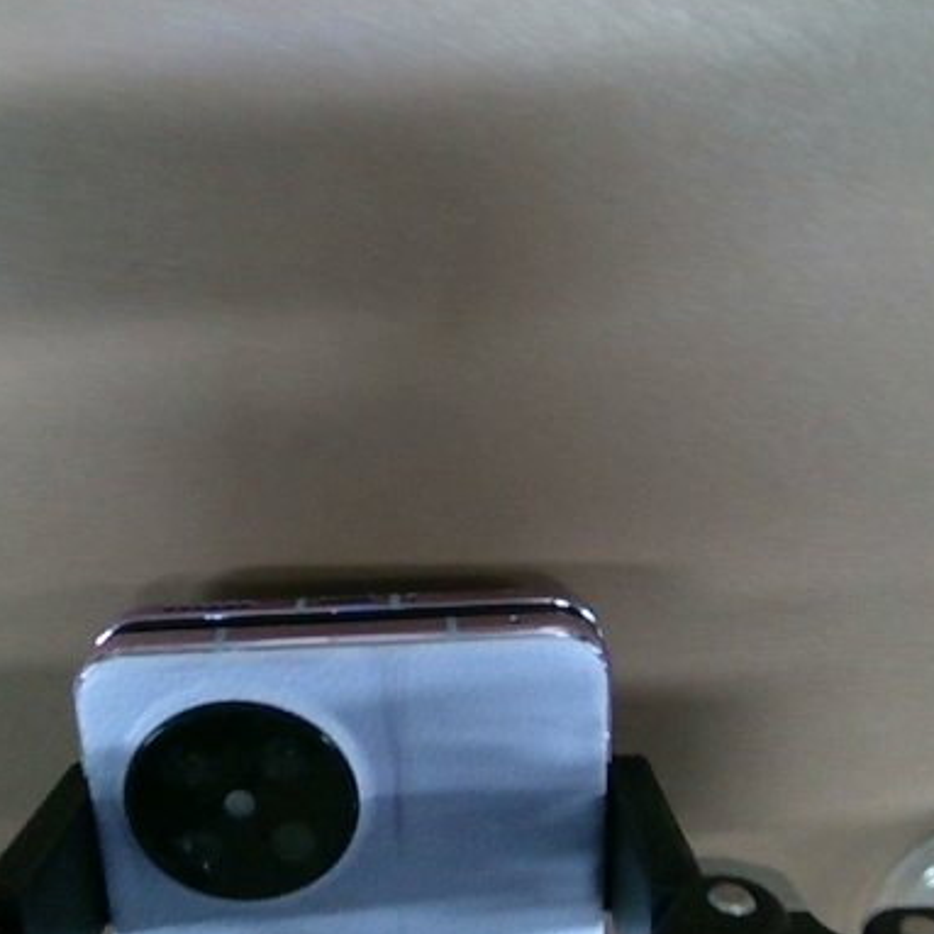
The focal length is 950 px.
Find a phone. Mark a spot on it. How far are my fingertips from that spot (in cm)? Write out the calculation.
Where the fingertips would meet: at (360, 786), depth ≈ 16.4 cm
Phone: at (342, 815), depth ≈ 12.9 cm
Forward = object depth − fingertip depth = 12.9 − 16.4 = -3.5 cm
Right of the fingertips ≈ 0.0 cm
Down from the fingertips ≈ -0.9 cm
Straight-line distance = √(forward² + right² + down²) = √((-3.5)² + 0.0² + (-0.9)²) = 3.6 cm
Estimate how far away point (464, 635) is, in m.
0.127
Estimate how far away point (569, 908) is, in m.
0.136
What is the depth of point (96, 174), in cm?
12.6
